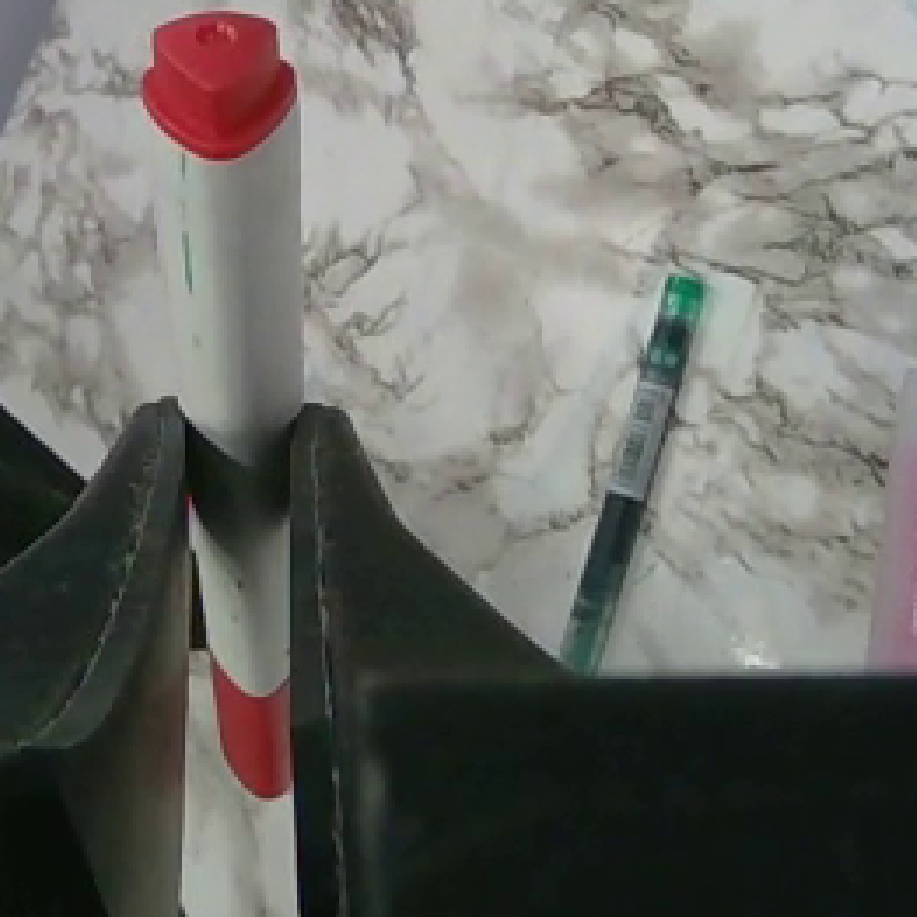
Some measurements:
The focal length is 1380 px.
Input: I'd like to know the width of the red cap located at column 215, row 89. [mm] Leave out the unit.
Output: 13
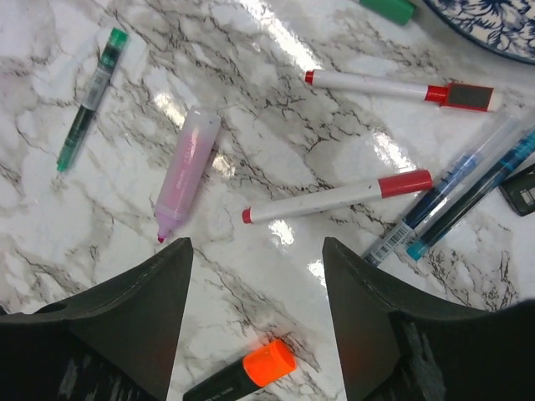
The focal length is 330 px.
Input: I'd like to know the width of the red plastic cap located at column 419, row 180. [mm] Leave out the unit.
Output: 12
